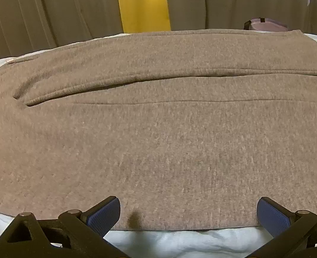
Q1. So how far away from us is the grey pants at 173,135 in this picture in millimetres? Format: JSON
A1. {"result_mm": 232}

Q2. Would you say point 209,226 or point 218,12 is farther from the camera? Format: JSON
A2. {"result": "point 218,12"}

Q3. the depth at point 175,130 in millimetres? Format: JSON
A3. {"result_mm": 238}

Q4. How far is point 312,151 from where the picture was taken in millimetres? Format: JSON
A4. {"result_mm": 193}

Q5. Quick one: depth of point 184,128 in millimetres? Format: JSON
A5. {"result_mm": 237}

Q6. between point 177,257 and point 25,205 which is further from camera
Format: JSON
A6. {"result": "point 25,205"}

